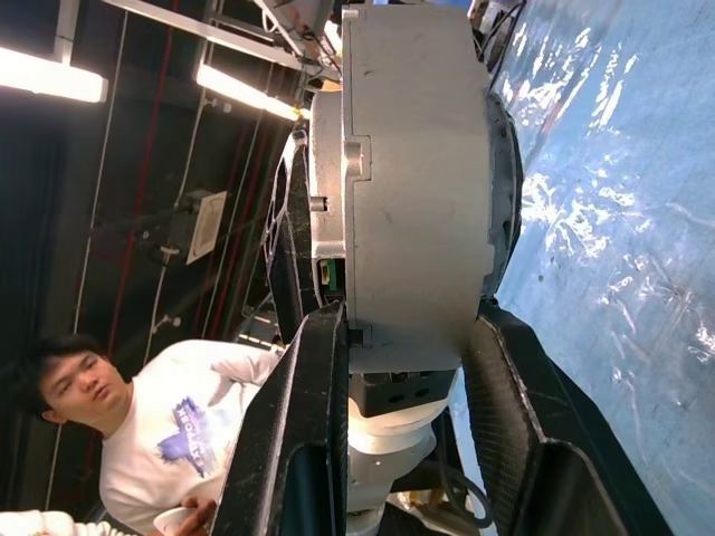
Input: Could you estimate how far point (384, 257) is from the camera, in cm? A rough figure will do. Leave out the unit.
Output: 8
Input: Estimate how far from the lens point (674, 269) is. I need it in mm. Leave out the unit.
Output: 195
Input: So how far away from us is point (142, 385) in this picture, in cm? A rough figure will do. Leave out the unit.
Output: 100
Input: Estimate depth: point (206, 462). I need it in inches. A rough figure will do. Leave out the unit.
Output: 38
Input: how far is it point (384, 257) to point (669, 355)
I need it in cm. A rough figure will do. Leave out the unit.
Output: 17
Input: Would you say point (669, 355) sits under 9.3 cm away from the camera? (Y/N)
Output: N
